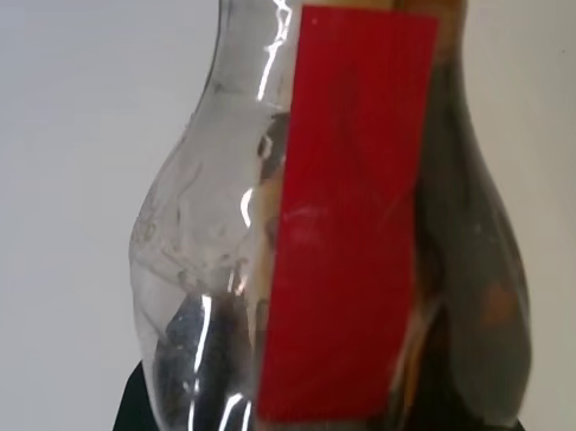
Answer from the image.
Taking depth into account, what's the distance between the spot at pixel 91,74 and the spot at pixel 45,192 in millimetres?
85 millimeters
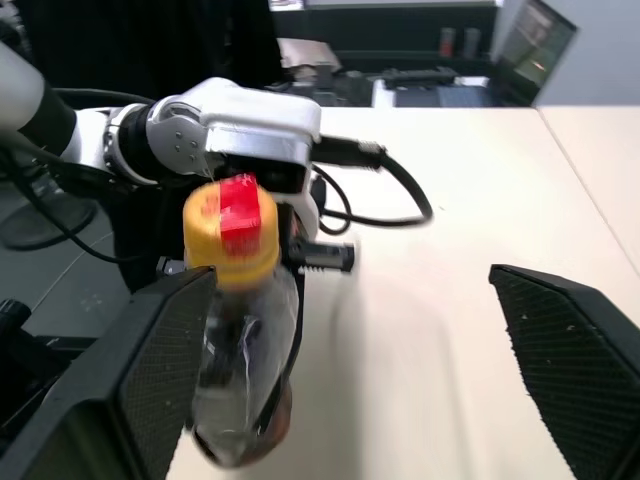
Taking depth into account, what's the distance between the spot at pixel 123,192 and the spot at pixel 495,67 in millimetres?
924 millimeters
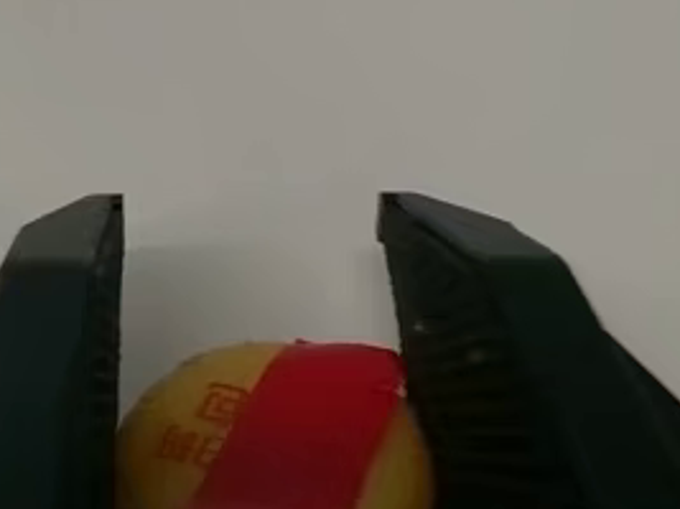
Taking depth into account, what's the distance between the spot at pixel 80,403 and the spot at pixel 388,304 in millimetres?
46 millimeters
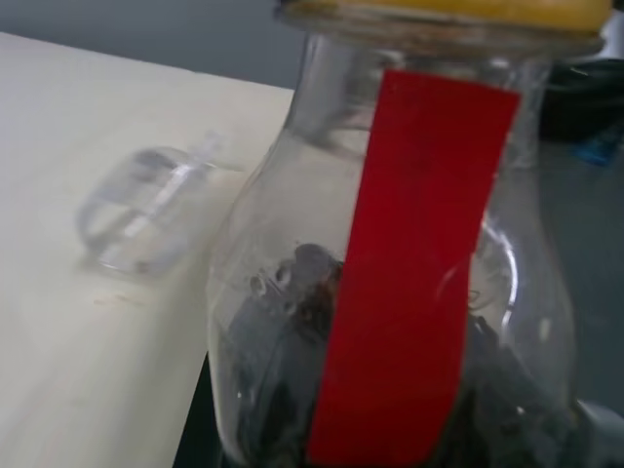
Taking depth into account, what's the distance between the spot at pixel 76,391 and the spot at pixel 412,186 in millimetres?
191 millimeters
